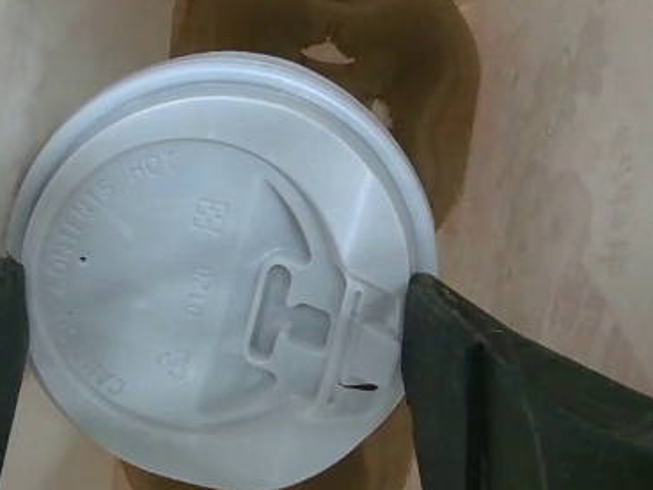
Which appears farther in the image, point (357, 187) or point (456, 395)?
point (357, 187)

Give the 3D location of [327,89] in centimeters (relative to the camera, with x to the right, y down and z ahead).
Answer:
(0.0, -2.9, 13.9)

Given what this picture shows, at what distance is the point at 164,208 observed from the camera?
14.0 centimetres

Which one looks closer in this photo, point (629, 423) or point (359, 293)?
point (629, 423)

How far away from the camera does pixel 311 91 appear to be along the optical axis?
0.138 meters

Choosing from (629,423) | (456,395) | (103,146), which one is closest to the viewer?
(629,423)

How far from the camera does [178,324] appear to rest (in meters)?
0.145

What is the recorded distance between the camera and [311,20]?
26.1 cm

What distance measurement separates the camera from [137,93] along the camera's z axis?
0.136 m

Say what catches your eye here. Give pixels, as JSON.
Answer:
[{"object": "beige pulp carrier", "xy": [384, 52]}]

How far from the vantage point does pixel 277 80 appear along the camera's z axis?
138mm

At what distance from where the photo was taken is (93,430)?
0.487 feet

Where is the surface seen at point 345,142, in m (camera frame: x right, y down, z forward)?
(0.003, -0.019, 0.138)

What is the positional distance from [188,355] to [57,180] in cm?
4.2

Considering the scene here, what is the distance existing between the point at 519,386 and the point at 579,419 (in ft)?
0.039

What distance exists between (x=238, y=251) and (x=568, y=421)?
0.257 feet

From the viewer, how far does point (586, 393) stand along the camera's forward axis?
0.090 m
